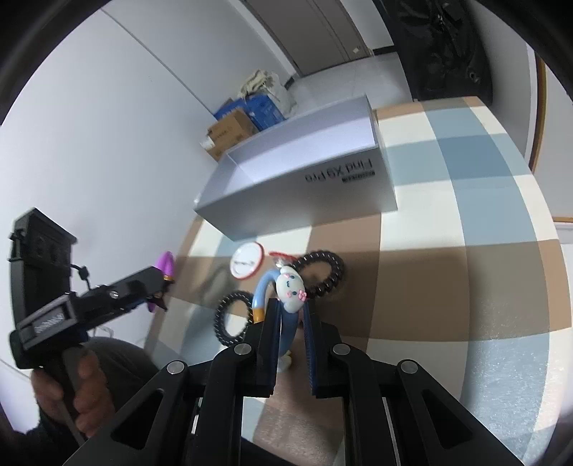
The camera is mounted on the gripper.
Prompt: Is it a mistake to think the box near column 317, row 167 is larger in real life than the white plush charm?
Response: No

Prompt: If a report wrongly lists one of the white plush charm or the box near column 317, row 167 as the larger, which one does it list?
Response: The white plush charm

